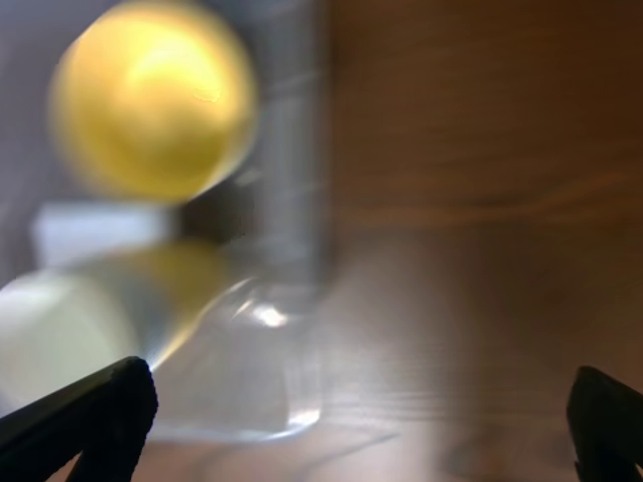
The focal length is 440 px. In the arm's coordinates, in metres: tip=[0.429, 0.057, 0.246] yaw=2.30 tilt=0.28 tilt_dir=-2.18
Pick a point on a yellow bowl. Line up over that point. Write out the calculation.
Yellow bowl: at (152, 89)
Where the gripper would land: (378, 233)
Error right in the picture ≈ -0.148 m
Error up in the picture ≈ 0.101 m
Picture right, in the arm's axes = (cos(yaw), sin(yaw)) = (cos(2.30), sin(2.30)) = (-0.666, 0.746)
Picture up, in the arm's axes = (-sin(yaw), cos(yaw)) = (-0.746, -0.666)
Move = error right × picture right + error up × picture up = -0.148 × (-0.666, 0.746) + 0.101 × (-0.746, -0.666) = (0.023, -0.178) m
New position = tip + move = (0.429, 0.057) + (0.023, -0.178) = (0.452, -0.121) m
Distance to move = √(0.023² + (-0.178)²) = 0.179 m
Lined up before the move (within 0.02 m)? 0.179 ≥ 0.02, so no
